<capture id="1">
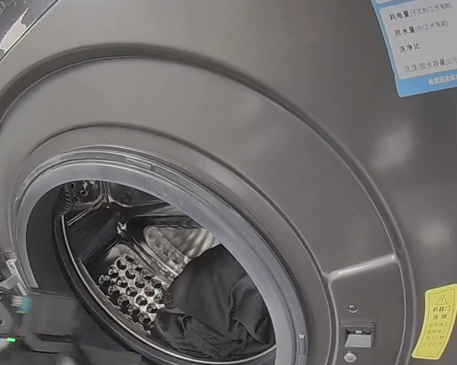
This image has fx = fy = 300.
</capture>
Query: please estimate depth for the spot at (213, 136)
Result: 0.169 metres
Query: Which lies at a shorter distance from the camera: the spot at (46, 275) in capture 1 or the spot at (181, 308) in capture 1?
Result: the spot at (46, 275) in capture 1
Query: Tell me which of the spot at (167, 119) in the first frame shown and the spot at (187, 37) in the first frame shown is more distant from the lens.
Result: the spot at (167, 119) in the first frame shown
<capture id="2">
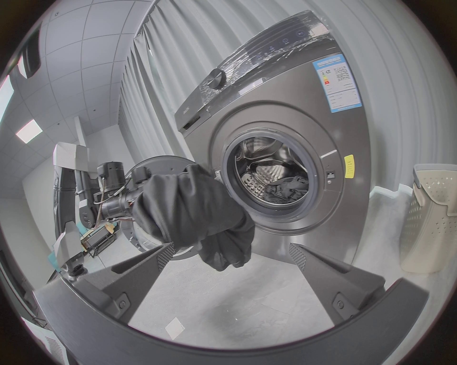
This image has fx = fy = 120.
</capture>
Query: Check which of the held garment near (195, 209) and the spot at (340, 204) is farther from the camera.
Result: the spot at (340, 204)
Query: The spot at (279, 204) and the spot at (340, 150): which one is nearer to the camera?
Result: the spot at (340, 150)
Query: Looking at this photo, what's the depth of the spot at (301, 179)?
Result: 0.430 metres
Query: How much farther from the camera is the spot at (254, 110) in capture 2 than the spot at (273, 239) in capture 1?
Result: 0.102 metres
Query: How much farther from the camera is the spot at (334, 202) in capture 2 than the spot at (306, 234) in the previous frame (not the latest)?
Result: 0.085 metres
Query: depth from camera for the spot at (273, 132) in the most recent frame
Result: 0.283 metres
